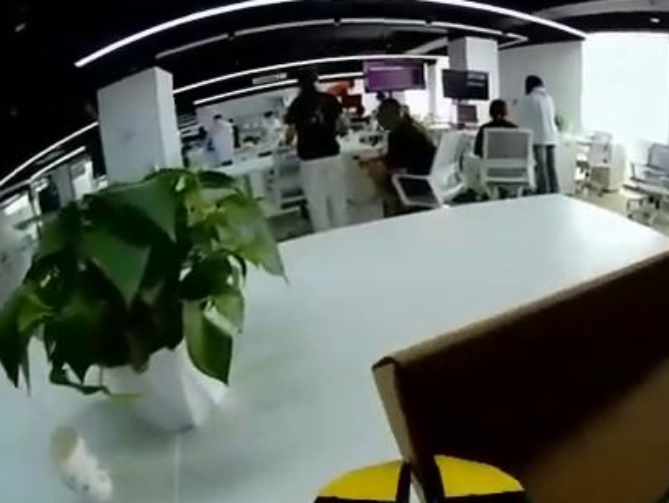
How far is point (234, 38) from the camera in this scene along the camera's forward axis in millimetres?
4669

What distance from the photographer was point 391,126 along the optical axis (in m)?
2.68

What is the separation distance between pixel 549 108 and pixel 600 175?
1.45m

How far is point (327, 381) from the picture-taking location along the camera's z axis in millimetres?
418

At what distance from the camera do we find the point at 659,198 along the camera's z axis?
256.4 centimetres

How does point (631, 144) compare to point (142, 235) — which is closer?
point (142, 235)

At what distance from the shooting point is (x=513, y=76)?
5.55 metres

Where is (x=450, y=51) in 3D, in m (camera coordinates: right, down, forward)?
(2.038, -4.160, 6.000)

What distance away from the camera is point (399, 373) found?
98 mm

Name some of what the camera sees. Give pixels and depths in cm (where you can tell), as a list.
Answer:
- small white cup [83,465]
- round white table [379,284]: 62.6 cm
- white pot [182,393]: 35.2 cm

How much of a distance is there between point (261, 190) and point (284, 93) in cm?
406.3

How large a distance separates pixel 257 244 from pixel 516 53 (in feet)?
23.51

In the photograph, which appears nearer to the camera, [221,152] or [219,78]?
[221,152]

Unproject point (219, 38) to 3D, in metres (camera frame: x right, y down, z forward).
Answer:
(-1.951, -3.260, 4.436)

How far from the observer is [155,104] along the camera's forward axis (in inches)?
173.27

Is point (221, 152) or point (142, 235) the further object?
point (221, 152)

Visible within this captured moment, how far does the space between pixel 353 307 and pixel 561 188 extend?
3.96 meters

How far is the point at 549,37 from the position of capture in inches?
176.97
